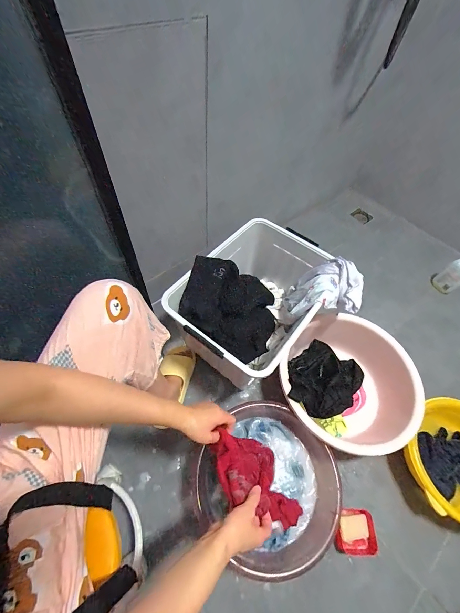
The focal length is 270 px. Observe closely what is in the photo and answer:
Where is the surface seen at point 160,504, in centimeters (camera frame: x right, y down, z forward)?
(-17.6, 50.0, 67.0)

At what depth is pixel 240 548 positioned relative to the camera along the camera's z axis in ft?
1.317

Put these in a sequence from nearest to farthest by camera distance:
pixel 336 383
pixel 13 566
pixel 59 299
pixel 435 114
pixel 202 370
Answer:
pixel 13 566, pixel 59 299, pixel 336 383, pixel 202 370, pixel 435 114

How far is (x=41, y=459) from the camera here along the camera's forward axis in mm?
412

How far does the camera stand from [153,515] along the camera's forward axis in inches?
25.73

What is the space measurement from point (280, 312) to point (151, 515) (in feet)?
2.230

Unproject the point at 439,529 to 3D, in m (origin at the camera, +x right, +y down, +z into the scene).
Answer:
(0.512, 0.544, 0.648)

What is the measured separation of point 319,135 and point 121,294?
1.011m

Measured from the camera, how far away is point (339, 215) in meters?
1.342

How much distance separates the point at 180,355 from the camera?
2.756 ft

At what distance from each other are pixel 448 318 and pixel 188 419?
111.8cm

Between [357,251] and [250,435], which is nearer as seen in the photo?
[250,435]

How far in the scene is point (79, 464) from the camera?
418 millimetres

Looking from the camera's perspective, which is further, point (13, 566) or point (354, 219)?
point (354, 219)

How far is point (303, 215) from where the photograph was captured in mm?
1311

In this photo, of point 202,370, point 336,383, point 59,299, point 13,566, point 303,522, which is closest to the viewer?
point 13,566

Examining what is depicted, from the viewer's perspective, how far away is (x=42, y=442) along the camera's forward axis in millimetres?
417

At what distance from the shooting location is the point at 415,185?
1.194 m

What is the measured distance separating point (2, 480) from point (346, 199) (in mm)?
1521

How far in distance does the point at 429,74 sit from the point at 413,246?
62.8cm

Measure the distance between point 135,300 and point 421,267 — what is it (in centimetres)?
124.2

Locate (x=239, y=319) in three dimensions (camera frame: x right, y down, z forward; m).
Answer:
(0.030, 0.041, 0.823)

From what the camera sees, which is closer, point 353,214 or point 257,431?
point 257,431
